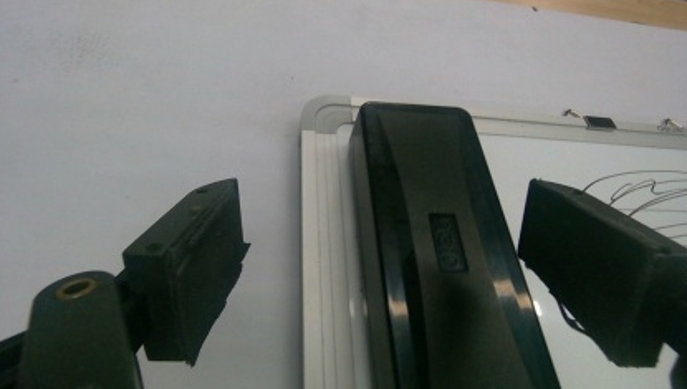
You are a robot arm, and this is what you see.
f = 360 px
### What's the camera depth reading for the spot at (136,177)?
The depth is 155 millimeters.

### The spot at (573,95) farther than the spot at (106,48) by?
Depth difference is 54 millimeters.

### From the camera, how far is the spot at (434,278)?
114 millimeters or so.

### Estimate the distance from the camera to the spot at (408,361).
101 millimeters from the camera.

### distance from the spot at (136,177) to the spot at (295,32)?
Somewhere around 131 millimeters.

### Distance from the spot at (106,48) to the spot at (573,95)?
I get 288 millimeters.

### How far does the spot at (115,214) lie from the point of view of this shot?
The depth is 146 millimeters.

